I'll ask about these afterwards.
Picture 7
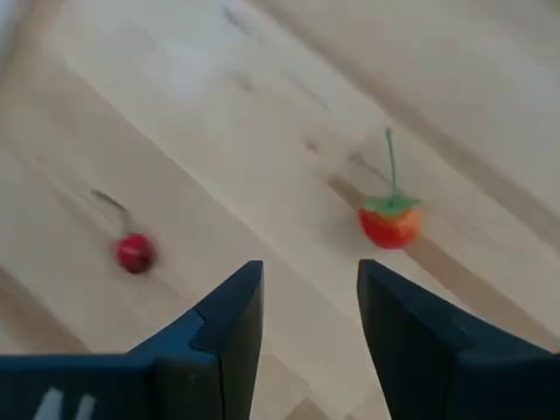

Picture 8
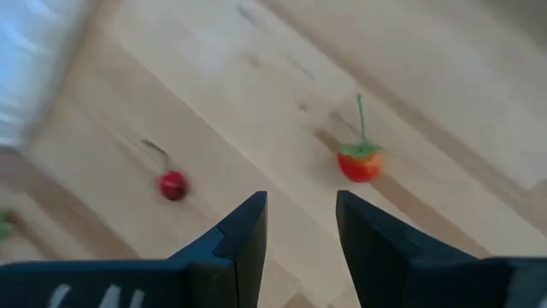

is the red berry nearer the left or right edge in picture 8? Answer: left
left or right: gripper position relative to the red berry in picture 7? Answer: right
